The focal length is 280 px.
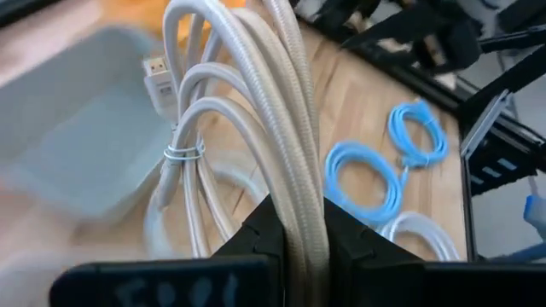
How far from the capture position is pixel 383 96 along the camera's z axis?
1.873 feet

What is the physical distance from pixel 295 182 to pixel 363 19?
0.71m

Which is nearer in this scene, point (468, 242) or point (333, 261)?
point (333, 261)

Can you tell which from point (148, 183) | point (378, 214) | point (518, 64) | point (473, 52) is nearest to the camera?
point (473, 52)

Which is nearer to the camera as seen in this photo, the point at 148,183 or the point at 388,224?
the point at 148,183

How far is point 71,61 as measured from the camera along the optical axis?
287mm

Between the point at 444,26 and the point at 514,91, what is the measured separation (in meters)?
0.43

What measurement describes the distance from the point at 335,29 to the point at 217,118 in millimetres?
361

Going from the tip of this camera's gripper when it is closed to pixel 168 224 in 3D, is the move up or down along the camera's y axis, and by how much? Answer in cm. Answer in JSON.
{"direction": "down", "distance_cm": 5.8}

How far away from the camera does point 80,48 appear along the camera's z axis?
28.9cm

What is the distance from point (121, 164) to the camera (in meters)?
0.32

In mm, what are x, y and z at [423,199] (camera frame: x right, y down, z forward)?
(251, 73, 465)

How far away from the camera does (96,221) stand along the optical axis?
0.935ft

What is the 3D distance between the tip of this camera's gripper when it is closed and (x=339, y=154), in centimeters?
33.9

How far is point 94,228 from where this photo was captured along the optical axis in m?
0.28

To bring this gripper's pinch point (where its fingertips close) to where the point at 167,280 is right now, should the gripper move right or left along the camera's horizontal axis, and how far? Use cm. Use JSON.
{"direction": "left", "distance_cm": 2.4}

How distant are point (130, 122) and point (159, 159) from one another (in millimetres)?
63

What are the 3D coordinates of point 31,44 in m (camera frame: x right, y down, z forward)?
(-0.315, -0.144, 0.354)

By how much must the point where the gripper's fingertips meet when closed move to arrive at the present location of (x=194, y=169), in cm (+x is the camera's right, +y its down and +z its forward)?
(-5.7, -1.1, 5.0)

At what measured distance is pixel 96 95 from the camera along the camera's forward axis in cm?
34.7

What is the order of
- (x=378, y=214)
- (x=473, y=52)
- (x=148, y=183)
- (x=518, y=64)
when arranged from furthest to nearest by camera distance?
(x=518, y=64) > (x=378, y=214) > (x=148, y=183) > (x=473, y=52)

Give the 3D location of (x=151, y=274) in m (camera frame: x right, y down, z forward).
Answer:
(-0.016, 0.015, 0.035)

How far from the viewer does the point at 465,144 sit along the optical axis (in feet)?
1.84

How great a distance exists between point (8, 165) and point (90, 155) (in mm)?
69

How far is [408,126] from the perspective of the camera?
54.7 cm

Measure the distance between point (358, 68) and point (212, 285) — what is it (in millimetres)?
621

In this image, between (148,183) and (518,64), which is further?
(518,64)
